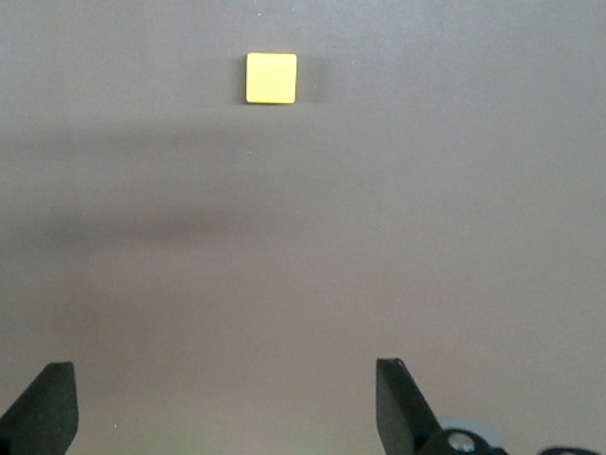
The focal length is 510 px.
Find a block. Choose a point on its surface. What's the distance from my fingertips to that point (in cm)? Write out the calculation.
Where the fingertips would meet: at (226, 368), depth ~ 16.4 cm
Block: at (270, 71), depth ~ 53.2 cm
Forward = object depth - fingertip depth = 53.2 - 16.4 = 36.8 cm
Right of the fingertips ~ 2.2 cm
Down from the fingertips ~ -17.5 cm
Straight-line distance = sqrt(forward**2 + right**2 + down**2) = sqrt(36.8**2 + 2.2**2 + (-17.5)**2) = 40.8 cm
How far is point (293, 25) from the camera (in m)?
0.553
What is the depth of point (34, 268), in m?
0.628
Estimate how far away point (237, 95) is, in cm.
57.3
